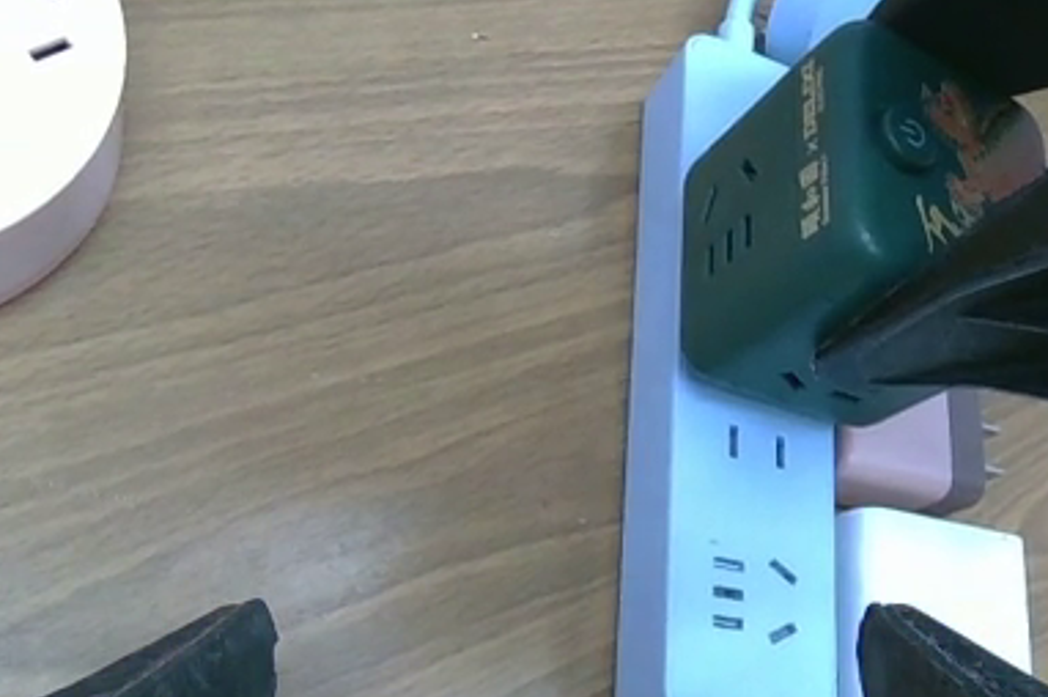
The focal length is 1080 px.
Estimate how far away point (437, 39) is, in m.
0.265
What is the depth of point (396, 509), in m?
0.230
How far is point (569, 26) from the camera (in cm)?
28.6
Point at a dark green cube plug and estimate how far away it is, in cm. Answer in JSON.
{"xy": [871, 155], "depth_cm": 19.0}
